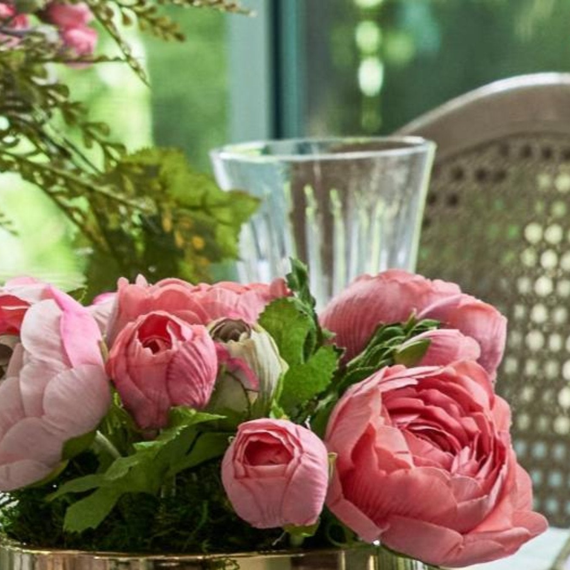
Operator: Measure the width of the clear glass vase seen at (328,205) from the image. Give it in millimetres. Reply in plain English.
Robot: The breadth of the clear glass vase seen at (328,205) is about 103 millimeters.
Operator: How wide does the pink ranunculus flower seen at (429,466) measure in millimetres? Reply in plain English.
Robot: The width across the pink ranunculus flower seen at (429,466) works out to 78 millimeters.
Operator: Which is the more faraway one, the clear glass vase seen at (328,205) or the pink ranunculus flower seen at (429,466)? Reply in plain English.
Robot: Of the pair the clear glass vase seen at (328,205) and the pink ranunculus flower seen at (429,466), the one farther out is the clear glass vase.
